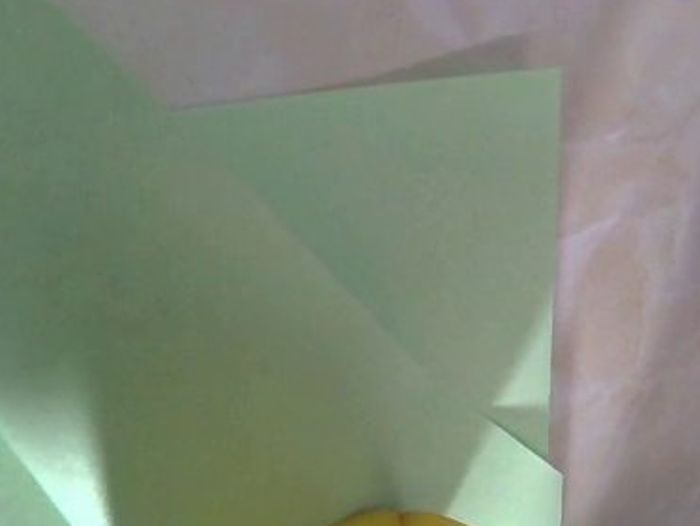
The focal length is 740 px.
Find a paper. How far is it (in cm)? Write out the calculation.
Location: (204, 401)
Opposite edges: (41, 484), (285, 231)
Size in pixels = √((285 - 41)² + (484 - 231)²) = 351 px
Real size ≈ 3.2 cm
Depth = focal length × real size / size in pixels = 740 × 3.2 / 351 = 6.7 cm
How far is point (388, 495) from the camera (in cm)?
9.3
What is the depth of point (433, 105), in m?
0.083
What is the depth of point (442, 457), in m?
0.098
